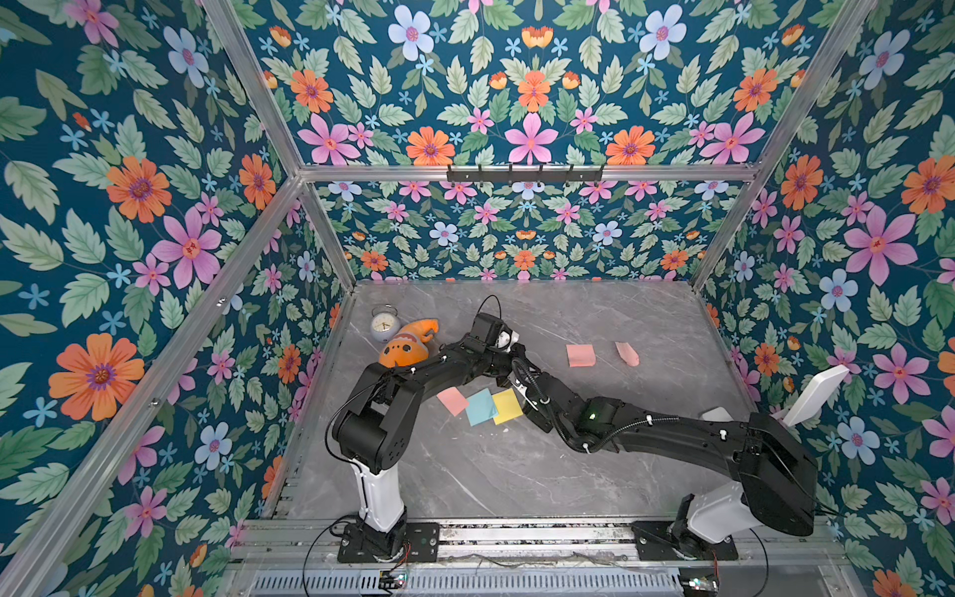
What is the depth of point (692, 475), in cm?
84.5
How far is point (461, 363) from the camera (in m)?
0.68
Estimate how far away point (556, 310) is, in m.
1.15
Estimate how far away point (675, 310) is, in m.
1.16
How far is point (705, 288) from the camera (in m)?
1.24
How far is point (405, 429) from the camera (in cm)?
51.2
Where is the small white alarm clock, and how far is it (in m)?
(386, 325), 1.065 m
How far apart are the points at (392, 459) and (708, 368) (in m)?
0.89
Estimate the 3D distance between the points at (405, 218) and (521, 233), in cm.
34.9
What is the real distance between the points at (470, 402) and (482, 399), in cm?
3.3
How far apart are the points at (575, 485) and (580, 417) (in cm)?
28.6
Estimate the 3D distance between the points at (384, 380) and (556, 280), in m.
0.83
